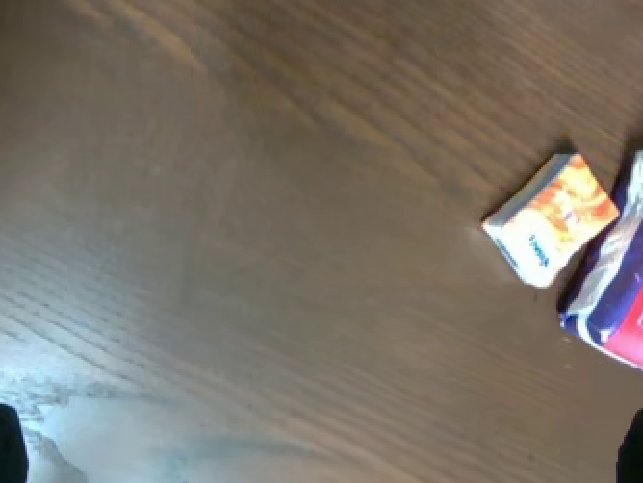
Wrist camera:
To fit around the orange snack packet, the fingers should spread 2.0 inches.
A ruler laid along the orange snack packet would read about 2.9 inches.
